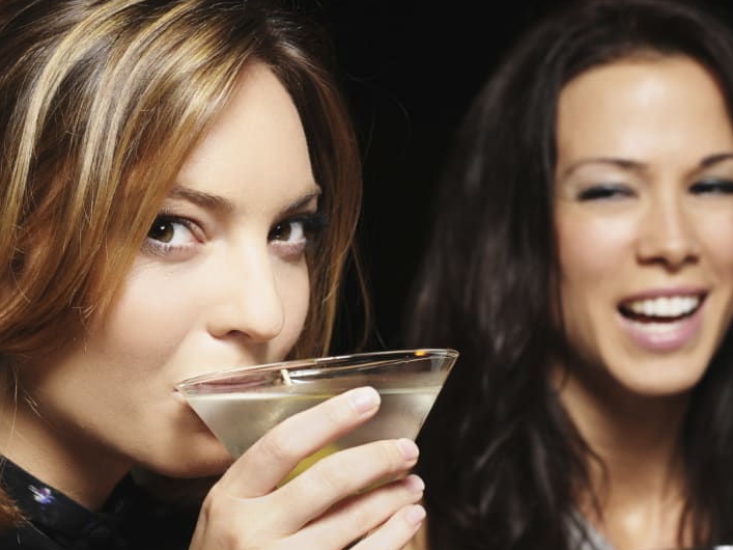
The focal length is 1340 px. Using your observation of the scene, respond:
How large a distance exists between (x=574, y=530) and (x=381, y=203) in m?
2.45

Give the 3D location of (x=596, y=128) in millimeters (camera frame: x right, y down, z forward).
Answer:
(357, -227, 2082)

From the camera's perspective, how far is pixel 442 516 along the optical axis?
6.82ft

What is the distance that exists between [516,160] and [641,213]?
0.25m

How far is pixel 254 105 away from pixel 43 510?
1.53ft

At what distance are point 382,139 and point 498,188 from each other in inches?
92.3

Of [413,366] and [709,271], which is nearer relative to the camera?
[413,366]

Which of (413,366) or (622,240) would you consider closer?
(413,366)

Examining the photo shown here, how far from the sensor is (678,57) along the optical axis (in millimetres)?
2159

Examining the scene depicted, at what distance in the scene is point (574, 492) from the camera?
2153mm

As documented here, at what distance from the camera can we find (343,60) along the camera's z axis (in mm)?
1833

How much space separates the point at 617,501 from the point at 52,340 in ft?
3.95

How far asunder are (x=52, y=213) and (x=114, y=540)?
0.41 metres

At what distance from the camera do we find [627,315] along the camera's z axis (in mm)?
2031

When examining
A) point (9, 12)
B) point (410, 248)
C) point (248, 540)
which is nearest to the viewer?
point (248, 540)

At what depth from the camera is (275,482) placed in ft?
3.59

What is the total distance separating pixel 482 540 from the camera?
80.9 inches

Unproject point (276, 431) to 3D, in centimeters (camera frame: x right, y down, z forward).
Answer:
(-7, 12, 107)

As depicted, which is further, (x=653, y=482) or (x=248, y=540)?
(x=653, y=482)

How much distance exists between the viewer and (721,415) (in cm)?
223

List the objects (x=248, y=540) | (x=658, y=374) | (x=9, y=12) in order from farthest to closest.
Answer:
(x=658, y=374), (x=9, y=12), (x=248, y=540)

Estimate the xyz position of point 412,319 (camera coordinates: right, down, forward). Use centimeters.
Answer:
(8, 7, 227)

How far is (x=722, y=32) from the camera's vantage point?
2.16 meters
